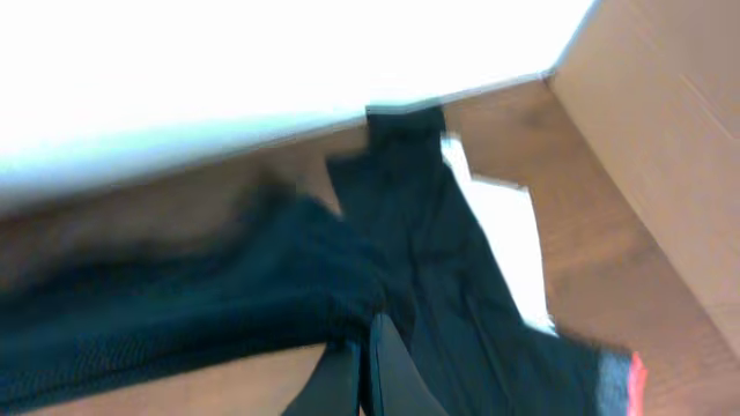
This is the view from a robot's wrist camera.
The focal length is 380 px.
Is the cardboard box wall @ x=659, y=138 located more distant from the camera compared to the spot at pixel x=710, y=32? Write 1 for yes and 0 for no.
1

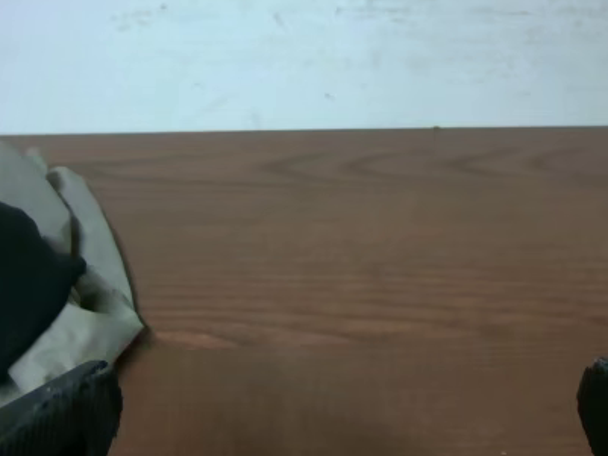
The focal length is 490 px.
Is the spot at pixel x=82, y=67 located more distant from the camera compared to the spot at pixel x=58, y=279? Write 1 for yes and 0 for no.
1

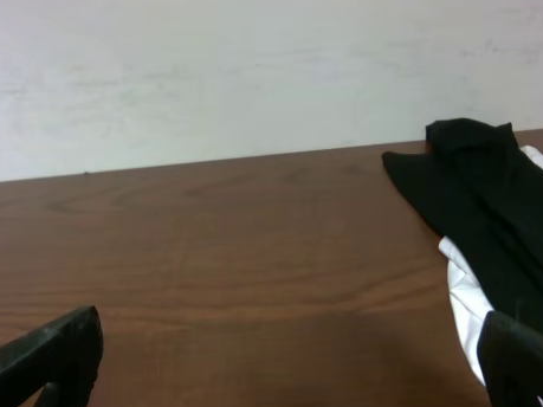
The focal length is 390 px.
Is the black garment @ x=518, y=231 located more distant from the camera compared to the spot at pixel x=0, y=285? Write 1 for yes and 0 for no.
0

